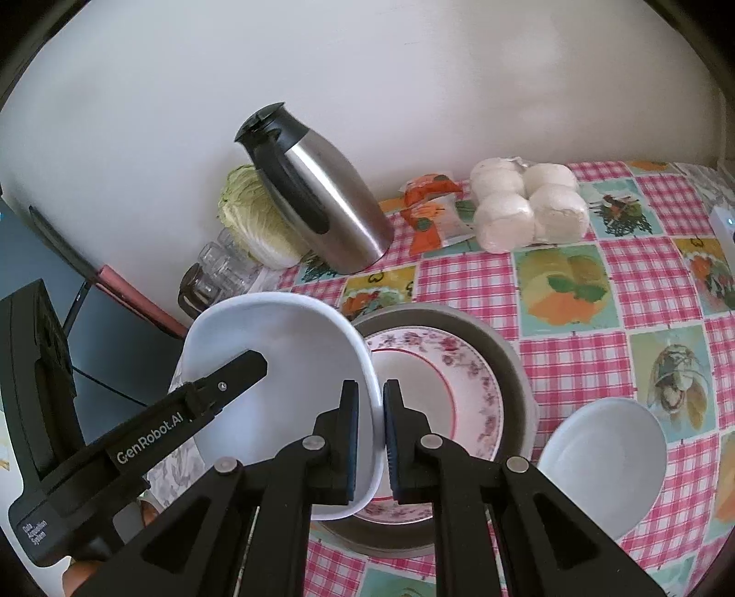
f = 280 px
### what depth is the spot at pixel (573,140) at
Around 30.6 centimetres.

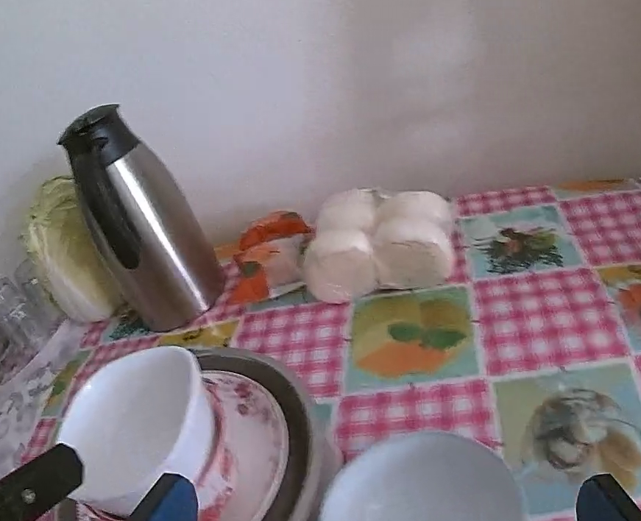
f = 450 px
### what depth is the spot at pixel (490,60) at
Around 49.7 centimetres.

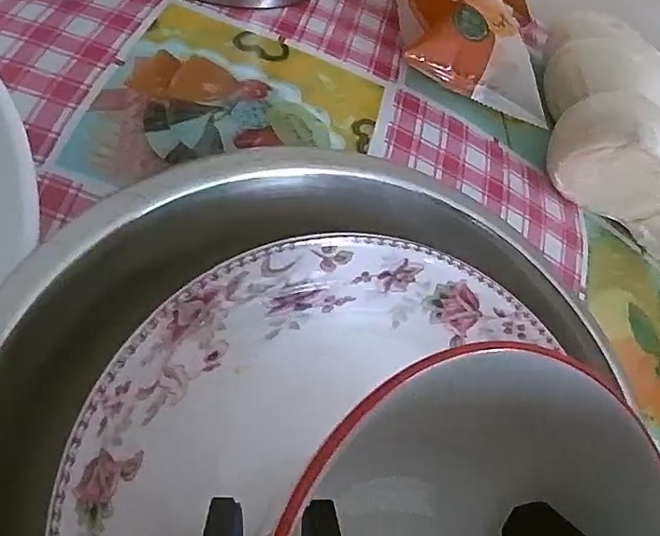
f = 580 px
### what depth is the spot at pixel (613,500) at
Around 12.6 centimetres.

